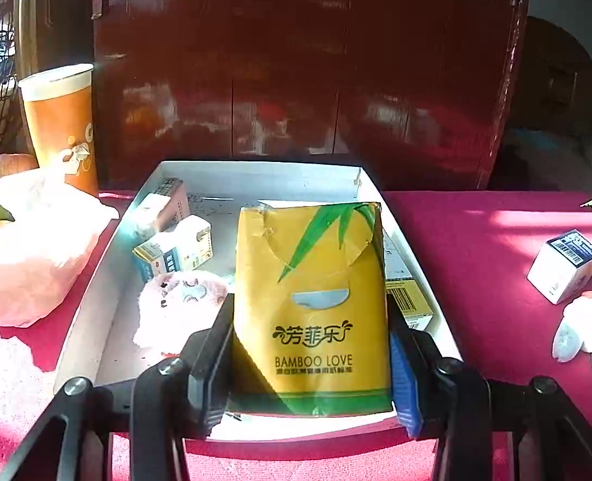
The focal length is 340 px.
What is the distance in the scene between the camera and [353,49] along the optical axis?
1.093 ft

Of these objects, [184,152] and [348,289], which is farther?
[184,152]

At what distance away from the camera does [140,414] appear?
0.063 metres

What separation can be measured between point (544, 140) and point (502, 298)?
1938 mm

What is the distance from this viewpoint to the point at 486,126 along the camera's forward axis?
406 millimetres

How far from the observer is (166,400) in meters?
0.069

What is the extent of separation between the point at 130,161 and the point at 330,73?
26.7cm

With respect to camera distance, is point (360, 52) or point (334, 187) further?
point (334, 187)

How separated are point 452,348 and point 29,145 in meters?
0.512

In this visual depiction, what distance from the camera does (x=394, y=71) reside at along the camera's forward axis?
13.87 inches

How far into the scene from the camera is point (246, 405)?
0.303 feet

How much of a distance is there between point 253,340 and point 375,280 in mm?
41

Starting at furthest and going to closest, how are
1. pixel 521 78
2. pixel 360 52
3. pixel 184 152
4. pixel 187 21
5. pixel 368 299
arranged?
1. pixel 521 78
2. pixel 184 152
3. pixel 360 52
4. pixel 187 21
5. pixel 368 299

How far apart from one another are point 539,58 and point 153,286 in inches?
92.30

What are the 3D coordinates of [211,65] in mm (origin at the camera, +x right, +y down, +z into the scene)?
(-95, -191, 326)

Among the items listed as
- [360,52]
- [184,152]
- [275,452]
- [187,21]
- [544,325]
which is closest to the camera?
[275,452]

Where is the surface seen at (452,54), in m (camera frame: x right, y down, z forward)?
(0.196, -0.231, 0.341)

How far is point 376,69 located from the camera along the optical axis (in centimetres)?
34.9

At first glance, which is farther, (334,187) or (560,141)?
(560,141)

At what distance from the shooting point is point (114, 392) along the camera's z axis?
0.074 m

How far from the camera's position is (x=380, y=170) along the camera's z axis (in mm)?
432

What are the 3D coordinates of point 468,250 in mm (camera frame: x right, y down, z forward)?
(196, 14, 347)

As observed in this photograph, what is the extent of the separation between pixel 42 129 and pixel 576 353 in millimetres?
540
